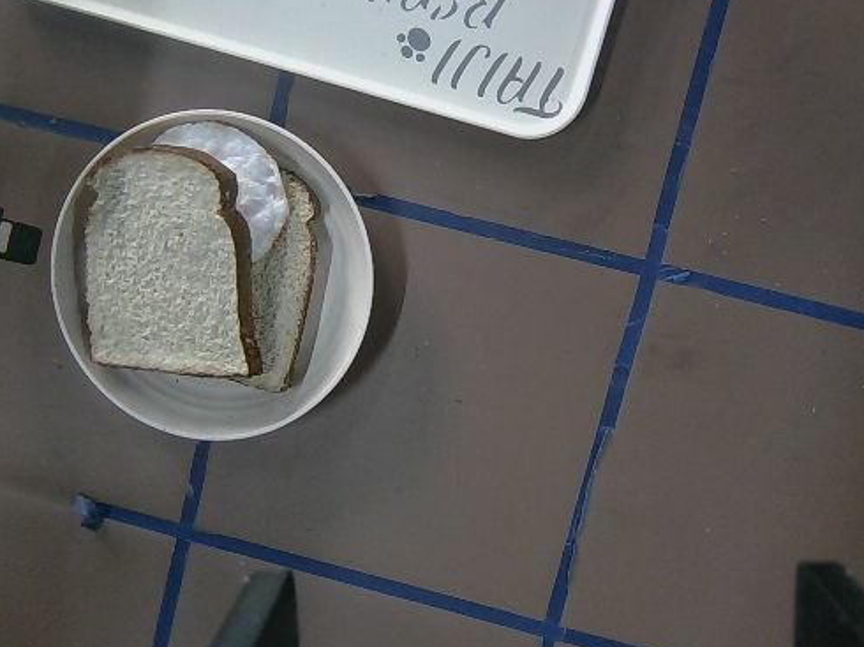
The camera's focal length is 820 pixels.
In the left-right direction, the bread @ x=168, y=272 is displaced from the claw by 195 mm left.
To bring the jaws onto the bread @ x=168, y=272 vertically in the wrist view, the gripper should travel 32 mm up.
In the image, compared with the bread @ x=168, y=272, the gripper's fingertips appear lower.
